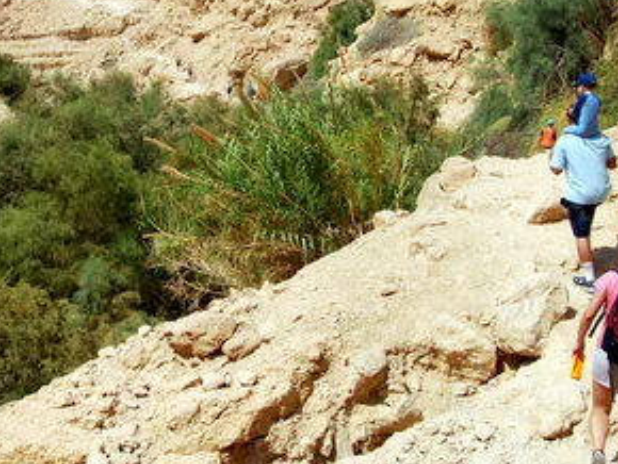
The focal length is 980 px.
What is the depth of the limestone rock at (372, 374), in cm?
512.9
